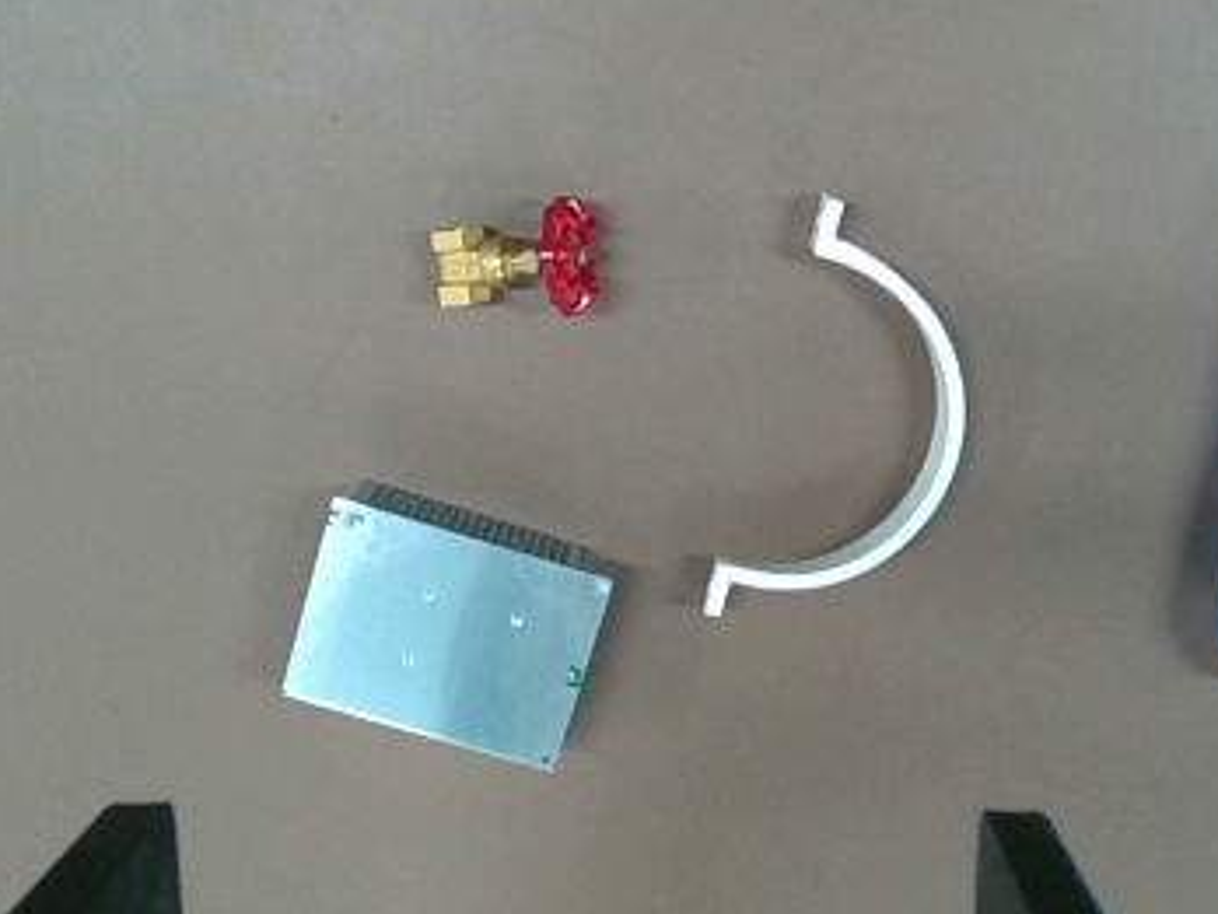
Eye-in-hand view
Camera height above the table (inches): 24.3
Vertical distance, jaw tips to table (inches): 18.4
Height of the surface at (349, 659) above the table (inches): 1.3
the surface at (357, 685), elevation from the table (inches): 1.3
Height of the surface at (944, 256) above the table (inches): 0.0
